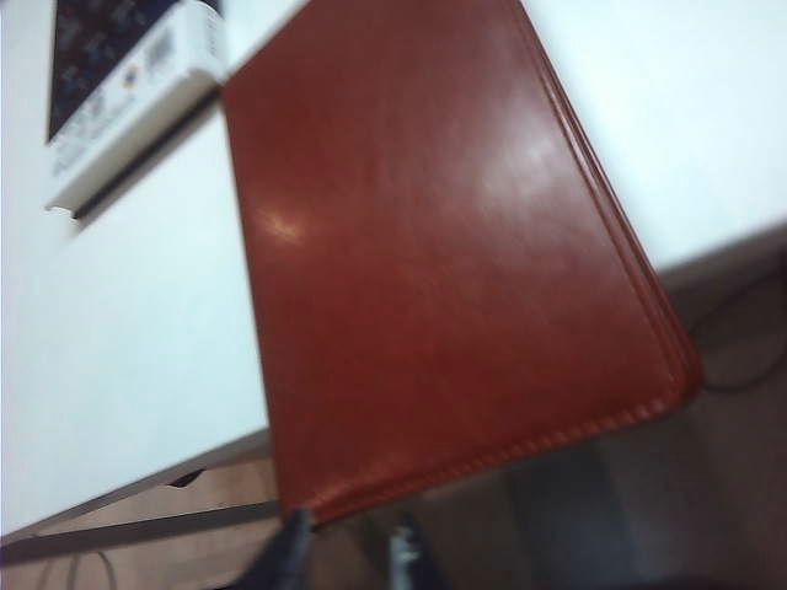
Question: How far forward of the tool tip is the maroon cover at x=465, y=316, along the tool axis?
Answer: roughly 7.9 centimeters

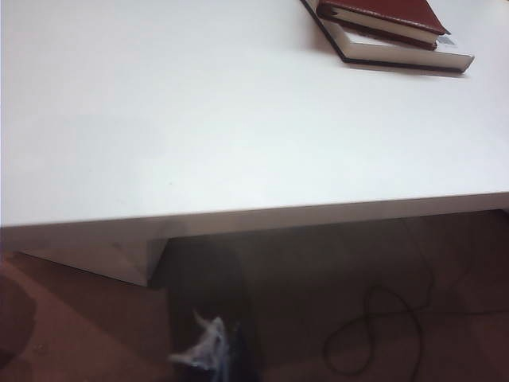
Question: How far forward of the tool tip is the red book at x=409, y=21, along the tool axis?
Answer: roughly 37.8 centimeters

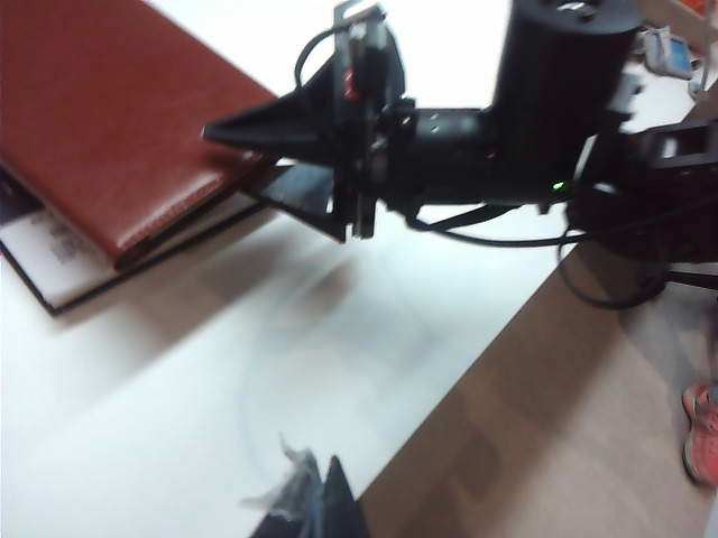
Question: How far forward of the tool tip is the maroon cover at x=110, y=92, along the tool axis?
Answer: roughly 26.0 centimeters

